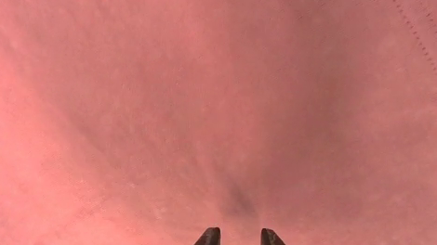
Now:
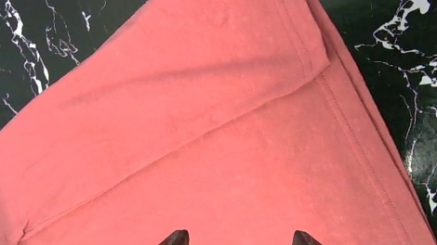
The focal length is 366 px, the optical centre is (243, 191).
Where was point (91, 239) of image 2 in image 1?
out of view
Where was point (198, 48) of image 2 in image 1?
out of view
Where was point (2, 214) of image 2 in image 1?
out of view
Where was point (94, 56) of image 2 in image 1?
out of view
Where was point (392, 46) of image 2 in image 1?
out of view
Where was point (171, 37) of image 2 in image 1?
out of view
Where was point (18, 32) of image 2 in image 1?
out of view
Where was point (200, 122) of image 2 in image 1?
out of view
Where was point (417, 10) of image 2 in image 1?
out of view
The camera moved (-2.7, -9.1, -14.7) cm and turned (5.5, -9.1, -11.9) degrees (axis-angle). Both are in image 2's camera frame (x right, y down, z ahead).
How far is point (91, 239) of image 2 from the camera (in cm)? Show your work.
Match in image 1: out of view, so can't triangulate
Depth ≈ 36.6 cm
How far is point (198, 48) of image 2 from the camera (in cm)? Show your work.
Match in image 1: out of view, so can't triangulate
Depth ≈ 27.1 cm
